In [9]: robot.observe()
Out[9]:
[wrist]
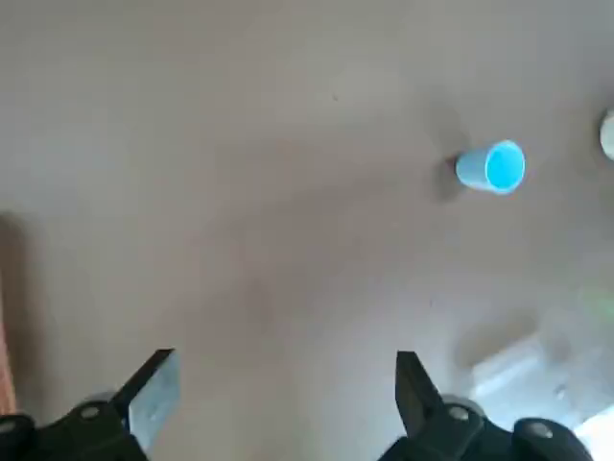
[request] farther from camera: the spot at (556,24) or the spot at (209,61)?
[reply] The spot at (556,24).
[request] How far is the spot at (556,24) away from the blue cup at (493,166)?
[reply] 308 millimeters.
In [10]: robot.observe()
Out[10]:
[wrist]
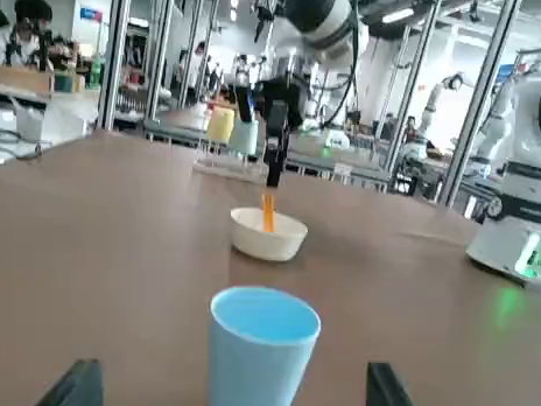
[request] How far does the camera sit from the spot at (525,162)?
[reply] 837 millimeters.
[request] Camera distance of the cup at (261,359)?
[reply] 282 millimeters.
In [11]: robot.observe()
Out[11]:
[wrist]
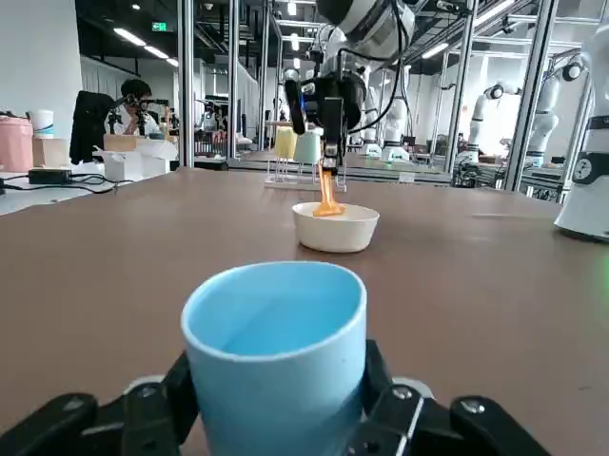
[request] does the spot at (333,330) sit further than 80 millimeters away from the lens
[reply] Yep.
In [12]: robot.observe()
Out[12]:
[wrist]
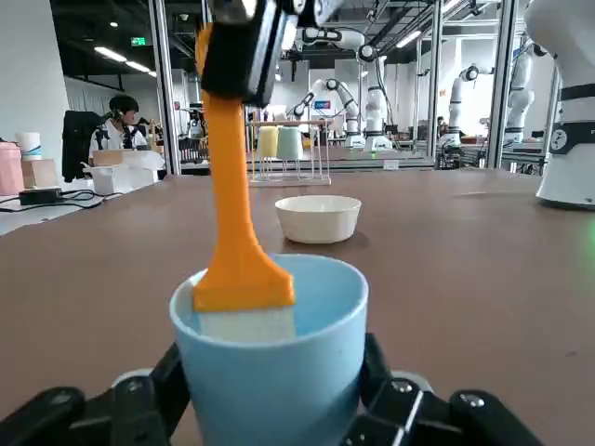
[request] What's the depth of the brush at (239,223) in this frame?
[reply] 119 millimeters.
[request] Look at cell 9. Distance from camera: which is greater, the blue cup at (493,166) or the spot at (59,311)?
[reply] The blue cup at (493,166).
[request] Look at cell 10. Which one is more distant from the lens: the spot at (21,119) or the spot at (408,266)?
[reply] The spot at (21,119).
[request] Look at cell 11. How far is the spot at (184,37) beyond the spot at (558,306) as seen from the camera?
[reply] 848 millimeters.
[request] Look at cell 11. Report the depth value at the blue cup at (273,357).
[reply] 98 millimeters.
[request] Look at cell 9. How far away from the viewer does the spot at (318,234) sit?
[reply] 585 millimeters.
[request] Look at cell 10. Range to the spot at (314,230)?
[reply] 868 millimeters.
